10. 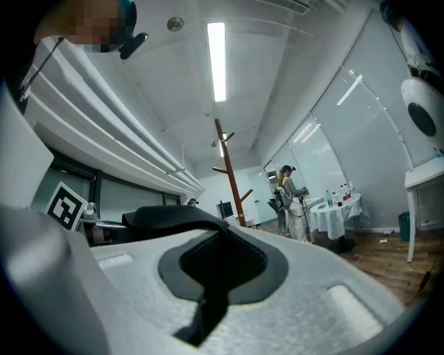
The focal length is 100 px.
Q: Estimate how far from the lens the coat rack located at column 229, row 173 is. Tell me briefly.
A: Close to 60 cm.
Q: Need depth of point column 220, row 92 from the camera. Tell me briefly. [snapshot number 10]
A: About 150 cm from the camera.
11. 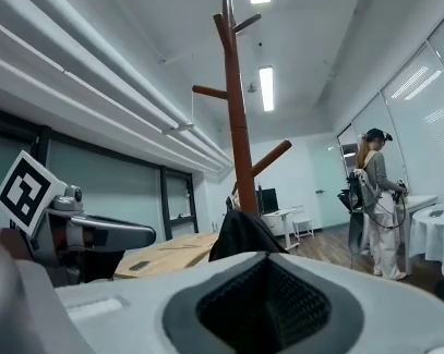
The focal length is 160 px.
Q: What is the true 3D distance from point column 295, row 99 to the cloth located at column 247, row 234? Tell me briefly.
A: Around 447 cm.
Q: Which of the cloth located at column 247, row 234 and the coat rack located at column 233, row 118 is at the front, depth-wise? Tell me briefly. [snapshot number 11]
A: The cloth, it seems.
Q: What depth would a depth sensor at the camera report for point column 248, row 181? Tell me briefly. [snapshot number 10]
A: 463 cm, roughly.
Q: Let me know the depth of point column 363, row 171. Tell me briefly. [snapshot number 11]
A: Estimated at 123 cm.
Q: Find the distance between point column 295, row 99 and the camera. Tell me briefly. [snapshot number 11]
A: Looks like 371 cm.
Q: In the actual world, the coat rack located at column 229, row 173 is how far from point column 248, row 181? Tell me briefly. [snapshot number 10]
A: ~418 cm
